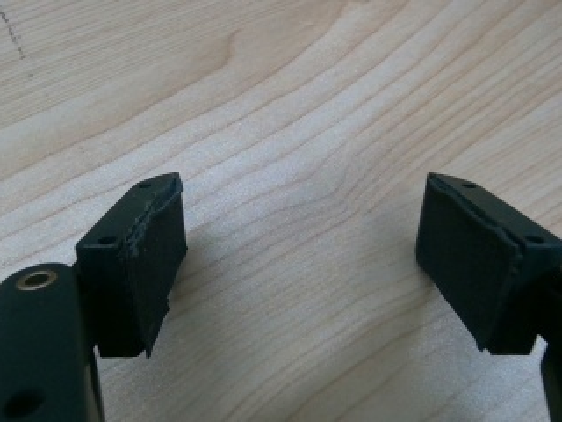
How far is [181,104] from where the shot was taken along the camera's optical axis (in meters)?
0.13

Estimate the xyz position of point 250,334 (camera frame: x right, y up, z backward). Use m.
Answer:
(-0.008, -0.031, -0.096)

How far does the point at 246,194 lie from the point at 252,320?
37mm

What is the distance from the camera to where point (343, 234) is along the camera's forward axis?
0.11 metres

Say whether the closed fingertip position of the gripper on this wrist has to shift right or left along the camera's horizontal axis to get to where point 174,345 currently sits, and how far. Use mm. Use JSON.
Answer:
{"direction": "left", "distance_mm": 30}

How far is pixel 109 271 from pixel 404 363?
0.07 meters

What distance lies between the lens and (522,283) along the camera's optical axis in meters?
0.07

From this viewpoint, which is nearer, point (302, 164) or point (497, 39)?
point (302, 164)

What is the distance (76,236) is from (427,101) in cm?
11.9

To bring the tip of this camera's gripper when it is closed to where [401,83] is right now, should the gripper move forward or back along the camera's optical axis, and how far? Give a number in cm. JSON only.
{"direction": "forward", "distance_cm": 2.5}

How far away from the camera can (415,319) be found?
99 mm

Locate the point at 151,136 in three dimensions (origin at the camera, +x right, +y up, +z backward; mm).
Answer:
(-41, 24, -122)

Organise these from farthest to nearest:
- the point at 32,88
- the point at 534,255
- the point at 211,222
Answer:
1. the point at 32,88
2. the point at 211,222
3. the point at 534,255

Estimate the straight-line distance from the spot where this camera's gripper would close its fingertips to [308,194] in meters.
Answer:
0.007

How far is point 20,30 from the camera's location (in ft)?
0.46

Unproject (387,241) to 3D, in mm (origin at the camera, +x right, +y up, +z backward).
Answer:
(30, -9, -108)

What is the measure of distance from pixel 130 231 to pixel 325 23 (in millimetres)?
116

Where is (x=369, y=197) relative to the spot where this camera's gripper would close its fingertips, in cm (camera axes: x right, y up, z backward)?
(2.3, -0.1, -0.6)

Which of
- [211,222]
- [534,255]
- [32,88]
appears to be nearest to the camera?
[534,255]

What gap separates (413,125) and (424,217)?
0.05m

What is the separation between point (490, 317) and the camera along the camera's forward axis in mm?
71

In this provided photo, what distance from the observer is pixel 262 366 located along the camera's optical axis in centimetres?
9.3

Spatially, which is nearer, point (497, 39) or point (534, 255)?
point (534, 255)

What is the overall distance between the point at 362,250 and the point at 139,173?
0.07 m

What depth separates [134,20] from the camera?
5.68 inches

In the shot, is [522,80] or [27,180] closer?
[27,180]

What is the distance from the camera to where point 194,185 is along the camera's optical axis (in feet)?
0.38
